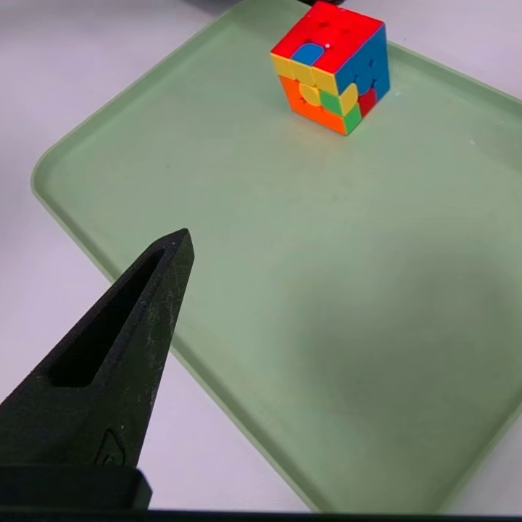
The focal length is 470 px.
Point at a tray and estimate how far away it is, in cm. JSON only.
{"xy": [373, 341], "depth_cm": 26.3}
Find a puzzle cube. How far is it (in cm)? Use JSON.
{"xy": [330, 51], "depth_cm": 29.8}
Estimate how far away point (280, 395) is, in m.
0.259
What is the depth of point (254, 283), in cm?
29.5
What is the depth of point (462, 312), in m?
0.262
